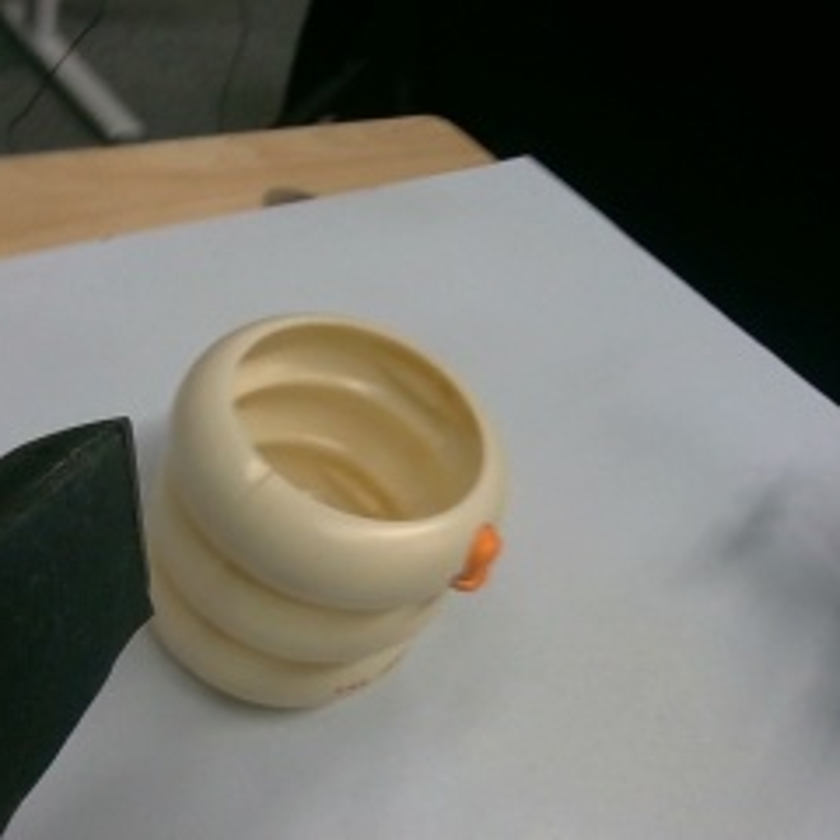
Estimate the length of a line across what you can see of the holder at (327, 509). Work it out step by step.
True span ~ 12.7 cm
Opposite edges: (309, 707), (337, 320)
Span in the image = sqrt((337 - 309)**2 + (707 - 320)**2) = 388 px
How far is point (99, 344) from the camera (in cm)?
33.3
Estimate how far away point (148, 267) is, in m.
0.379
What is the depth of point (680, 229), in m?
0.894
